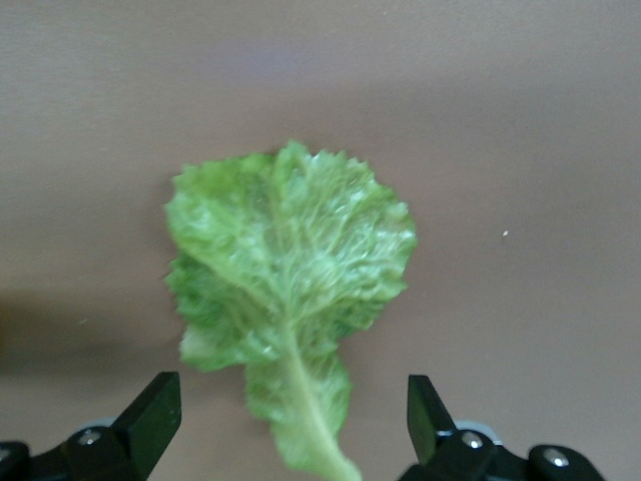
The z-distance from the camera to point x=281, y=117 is 167 mm.
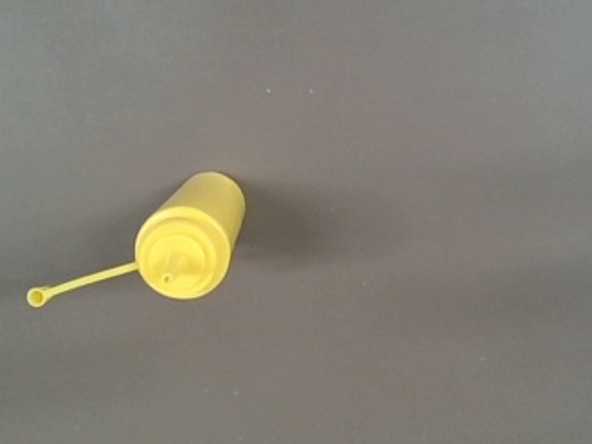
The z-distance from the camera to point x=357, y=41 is 464 mm.
